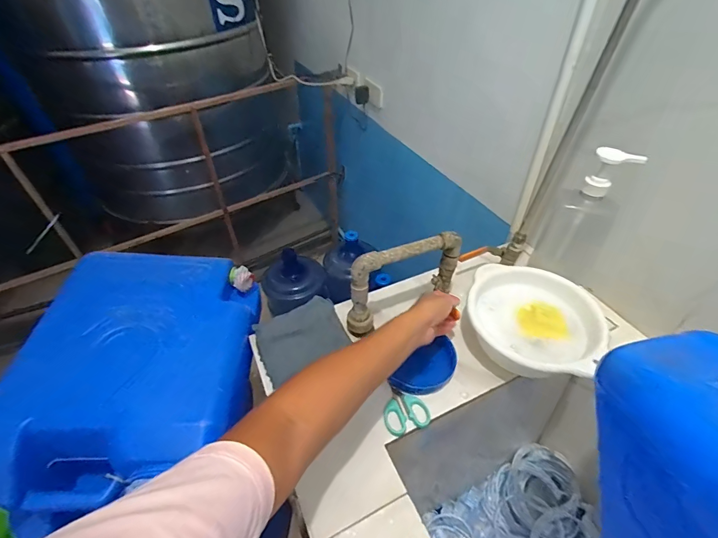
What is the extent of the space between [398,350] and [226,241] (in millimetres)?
1513

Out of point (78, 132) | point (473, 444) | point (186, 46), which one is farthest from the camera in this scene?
point (186, 46)

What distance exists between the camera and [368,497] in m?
0.470

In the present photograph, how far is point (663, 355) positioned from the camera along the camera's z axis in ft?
0.996

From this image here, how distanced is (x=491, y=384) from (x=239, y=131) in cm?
144.0

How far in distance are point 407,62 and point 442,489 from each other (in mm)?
1234

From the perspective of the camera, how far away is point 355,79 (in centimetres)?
141.5

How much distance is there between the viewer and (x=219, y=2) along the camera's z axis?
1.418 meters

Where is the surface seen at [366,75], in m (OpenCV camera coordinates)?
(0.029, -0.701, 1.326)

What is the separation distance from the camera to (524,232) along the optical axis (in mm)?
658

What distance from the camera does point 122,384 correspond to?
1.803 feet

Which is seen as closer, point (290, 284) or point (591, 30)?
point (591, 30)

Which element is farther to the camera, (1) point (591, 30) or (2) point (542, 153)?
(2) point (542, 153)

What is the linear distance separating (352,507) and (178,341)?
35.3cm

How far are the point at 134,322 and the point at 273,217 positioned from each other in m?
1.378

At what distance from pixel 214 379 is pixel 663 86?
80.6 centimetres

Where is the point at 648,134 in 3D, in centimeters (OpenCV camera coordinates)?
(43.6, -20.3, 55.2)

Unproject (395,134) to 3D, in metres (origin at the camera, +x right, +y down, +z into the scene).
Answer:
(0.129, -0.483, 1.309)

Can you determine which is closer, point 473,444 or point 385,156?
point 473,444

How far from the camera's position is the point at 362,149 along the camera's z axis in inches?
62.24

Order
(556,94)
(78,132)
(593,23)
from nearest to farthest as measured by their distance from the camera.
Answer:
(593,23), (556,94), (78,132)

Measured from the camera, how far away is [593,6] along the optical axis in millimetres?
563

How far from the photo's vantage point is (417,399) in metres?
0.548
